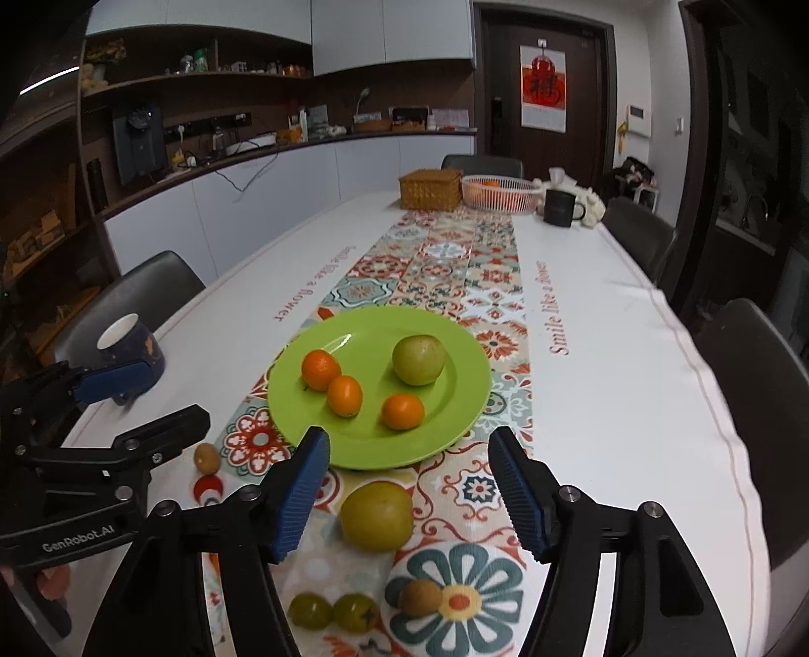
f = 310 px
How far should the jaws open to grab the green apple located at [418, 359] (centimetres)?

5.0 cm

Would you say the green plate or the yellow-green apple located at [377, 515] is farther from the camera?

the green plate

distance the small brown fruit located at [207, 457] and the yellow-green apple located at [377, 515]
Answer in centimetres.

16.6 cm

How much distance separates the camera from the green apple located at [418, 359] (centimetres)?

28.1 cm

Measure the straight-line distance from the green plate located at [455, 419] to the green apple located at [418, 359]. Answer in centimetres.

6.4 cm

